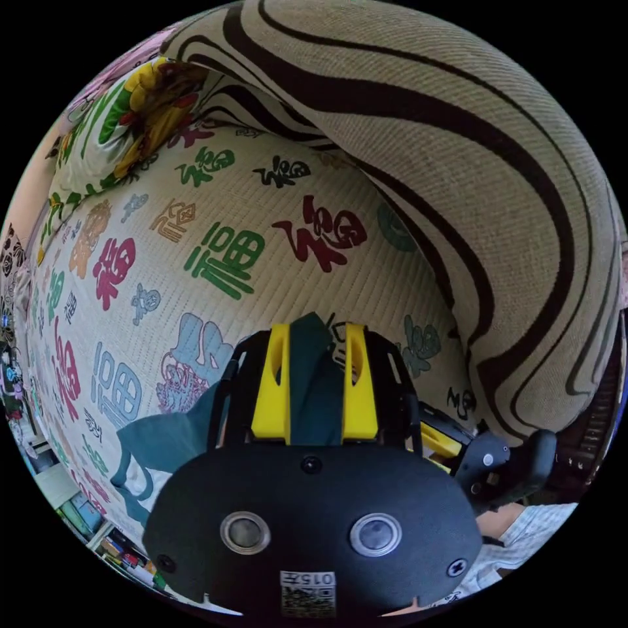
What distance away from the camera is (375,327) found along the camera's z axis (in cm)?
19.4

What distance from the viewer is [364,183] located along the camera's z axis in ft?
0.700

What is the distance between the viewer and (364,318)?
0.634ft
